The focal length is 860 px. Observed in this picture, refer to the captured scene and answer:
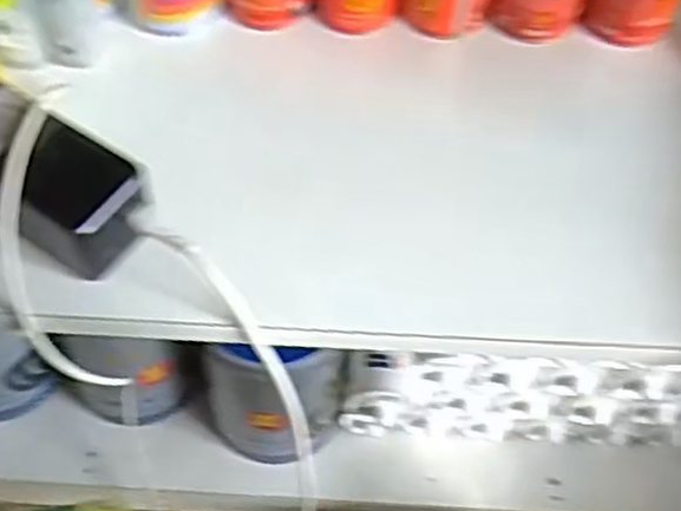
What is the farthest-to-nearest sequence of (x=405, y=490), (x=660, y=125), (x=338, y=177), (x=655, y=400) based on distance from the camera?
(x=405, y=490) → (x=655, y=400) → (x=338, y=177) → (x=660, y=125)

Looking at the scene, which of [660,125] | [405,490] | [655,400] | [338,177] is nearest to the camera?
[660,125]

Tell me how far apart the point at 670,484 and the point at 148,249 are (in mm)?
502

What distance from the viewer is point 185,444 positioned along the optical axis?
0.695 metres

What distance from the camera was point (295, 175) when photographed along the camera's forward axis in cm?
60.3

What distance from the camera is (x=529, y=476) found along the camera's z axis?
0.727 meters

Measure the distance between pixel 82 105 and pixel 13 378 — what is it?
25.6 centimetres

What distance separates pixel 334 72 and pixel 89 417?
1.180ft

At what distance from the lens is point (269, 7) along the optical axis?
22.13 inches

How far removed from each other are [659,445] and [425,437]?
19.3 centimetres

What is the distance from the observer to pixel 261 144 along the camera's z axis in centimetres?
59.8

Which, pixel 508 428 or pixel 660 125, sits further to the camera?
pixel 508 428

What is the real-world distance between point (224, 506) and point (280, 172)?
29.0 centimetres

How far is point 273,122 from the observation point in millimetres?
598

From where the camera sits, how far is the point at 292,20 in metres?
0.574

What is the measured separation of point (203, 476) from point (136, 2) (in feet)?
1.207

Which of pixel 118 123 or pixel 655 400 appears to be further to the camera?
pixel 655 400

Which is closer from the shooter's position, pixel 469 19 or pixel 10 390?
pixel 469 19

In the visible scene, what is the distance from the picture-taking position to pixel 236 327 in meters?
0.448

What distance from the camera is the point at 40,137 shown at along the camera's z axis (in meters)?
0.445

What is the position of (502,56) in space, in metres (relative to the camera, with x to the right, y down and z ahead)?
(0.104, -0.128, 0.581)

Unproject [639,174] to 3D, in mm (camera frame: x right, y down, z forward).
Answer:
(181, -49, 547)

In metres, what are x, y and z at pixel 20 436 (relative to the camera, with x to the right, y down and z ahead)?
(-0.275, 0.155, 0.716)
